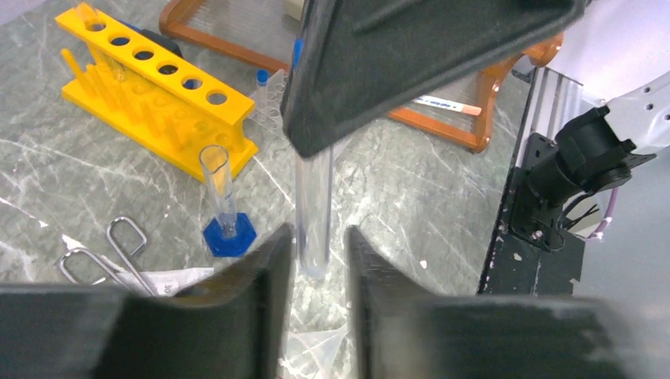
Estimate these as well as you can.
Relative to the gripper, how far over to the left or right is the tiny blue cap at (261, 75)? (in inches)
3 in to the left, more or less.
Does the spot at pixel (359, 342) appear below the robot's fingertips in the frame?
Yes.
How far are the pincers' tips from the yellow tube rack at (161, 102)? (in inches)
15 in in a straight line.
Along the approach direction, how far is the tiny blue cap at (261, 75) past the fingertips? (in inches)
10 in ahead.
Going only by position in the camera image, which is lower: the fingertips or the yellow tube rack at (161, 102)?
In the camera image, the fingertips appear lower than the yellow tube rack at (161, 102).
